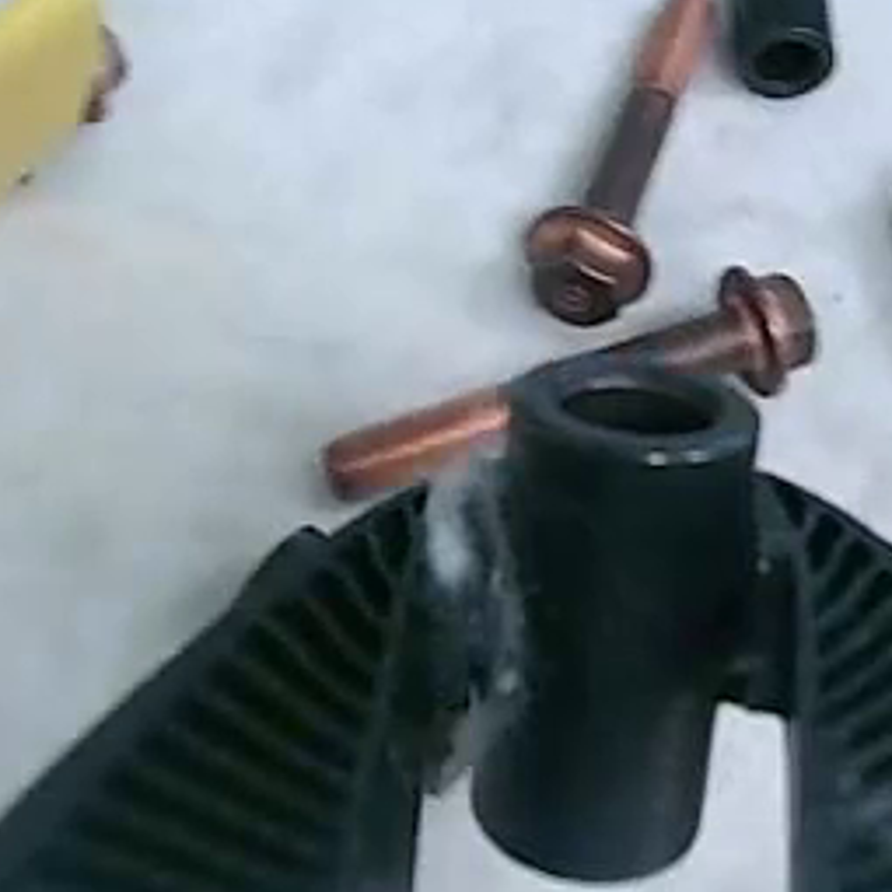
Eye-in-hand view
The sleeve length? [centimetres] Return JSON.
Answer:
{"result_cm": 4.3}
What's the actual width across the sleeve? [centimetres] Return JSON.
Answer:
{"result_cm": 2.1}
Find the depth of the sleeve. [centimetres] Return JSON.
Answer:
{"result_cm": 11.6}
